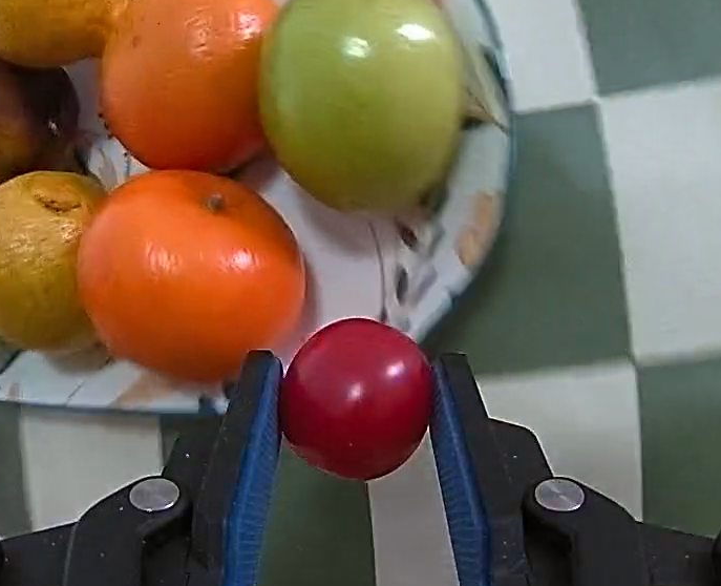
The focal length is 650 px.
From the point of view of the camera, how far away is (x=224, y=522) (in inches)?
3.13

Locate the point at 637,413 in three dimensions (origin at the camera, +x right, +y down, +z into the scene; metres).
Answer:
(0.077, 0.035, 0.167)

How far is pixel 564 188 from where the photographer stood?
179 mm

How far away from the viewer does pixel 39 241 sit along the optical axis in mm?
175

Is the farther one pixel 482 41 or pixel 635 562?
pixel 482 41

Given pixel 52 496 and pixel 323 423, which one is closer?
pixel 323 423

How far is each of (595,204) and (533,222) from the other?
0.062 ft

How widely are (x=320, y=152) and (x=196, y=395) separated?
8.6 cm

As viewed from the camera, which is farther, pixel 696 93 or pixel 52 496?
pixel 52 496

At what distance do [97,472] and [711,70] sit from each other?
10.24 inches

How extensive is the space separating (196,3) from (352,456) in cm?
12.9

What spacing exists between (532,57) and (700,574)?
0.514ft

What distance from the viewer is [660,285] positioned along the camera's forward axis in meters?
0.167

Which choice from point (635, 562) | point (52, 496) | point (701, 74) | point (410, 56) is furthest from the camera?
point (52, 496)

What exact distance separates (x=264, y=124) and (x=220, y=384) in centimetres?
7.9

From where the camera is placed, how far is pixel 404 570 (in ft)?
0.624

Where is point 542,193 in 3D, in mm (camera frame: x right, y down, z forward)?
(53, -28, 181)

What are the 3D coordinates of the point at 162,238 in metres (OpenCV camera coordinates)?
(-0.049, -0.013, 0.155)

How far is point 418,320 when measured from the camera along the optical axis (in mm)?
164

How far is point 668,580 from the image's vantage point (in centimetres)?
7.1

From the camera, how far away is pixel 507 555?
76 millimetres

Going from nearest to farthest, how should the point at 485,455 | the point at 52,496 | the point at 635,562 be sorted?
1. the point at 635,562
2. the point at 485,455
3. the point at 52,496

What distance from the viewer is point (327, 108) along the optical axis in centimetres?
14.6
